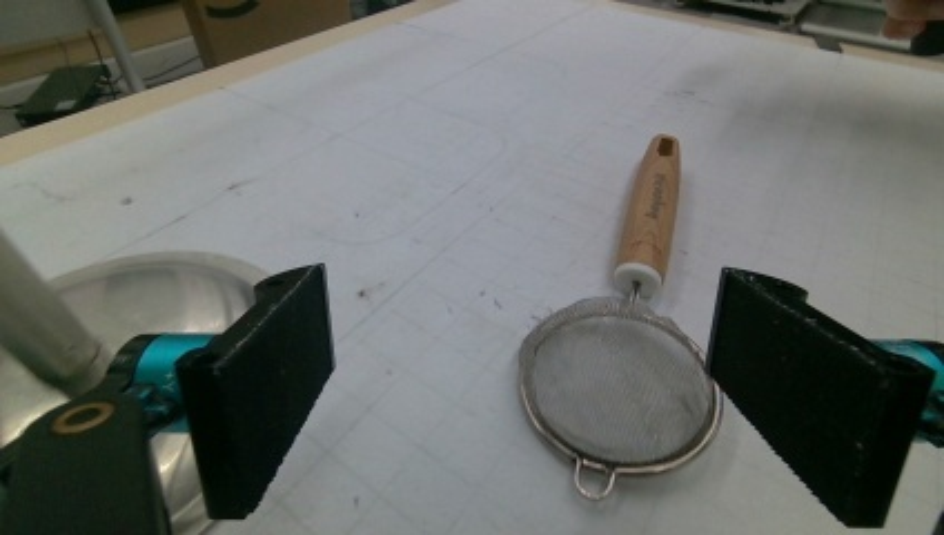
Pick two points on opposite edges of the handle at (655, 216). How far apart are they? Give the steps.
Real span ~ 2.0 cm
Endpoints: (629, 212), (673, 219)
Span in the image = sqrt((673 - 629)**2 + (219 - 212)**2) = 45 px
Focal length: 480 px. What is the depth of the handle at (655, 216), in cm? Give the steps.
Distance = focal length * real span / span in the image = 480 * 2.0 / 45 = 21.3 cm
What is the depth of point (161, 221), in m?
0.25
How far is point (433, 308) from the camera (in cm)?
20.6
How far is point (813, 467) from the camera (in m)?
0.07
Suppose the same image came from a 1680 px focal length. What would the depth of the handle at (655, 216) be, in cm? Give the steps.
Distance = focal length * real span / span in the image = 1680 * 2.0 / 45 = 74.7 cm
